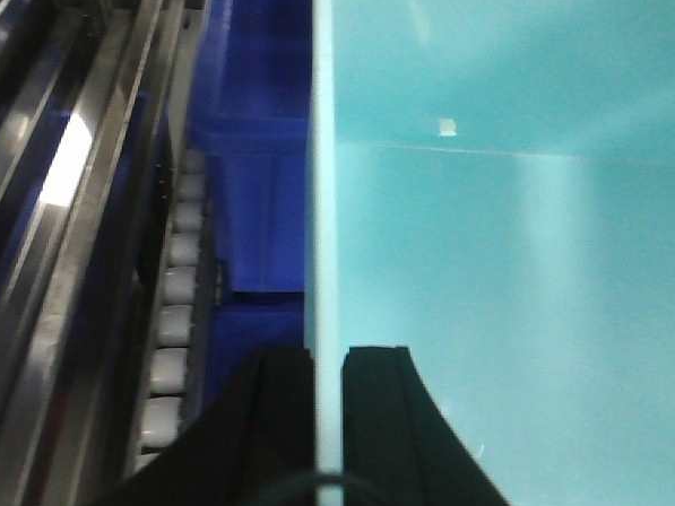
[request] Between the blue bin located at (512, 261) and pixel (28, 168), which is further from where the shot was taken? Format: JSON
[reply] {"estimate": "pixel (28, 168)"}
[request] Estimate the camera's range to pixel (260, 433). I need it in centimeters. Format: JSON
[reply] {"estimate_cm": 8.6}
[request] does pixel (509, 35) sit closer to the lens than pixel (174, 450) does
Format: JSON
[reply] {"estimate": false}
[request] Pixel (515, 399) or pixel (327, 305): which one is nearer the camera? Format: JSON
[reply] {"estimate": "pixel (327, 305)"}
[request] I'd like the distance from the camera to pixel (260, 175). I need it in centimeters. Format: JSON
[reply] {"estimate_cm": 33.6}
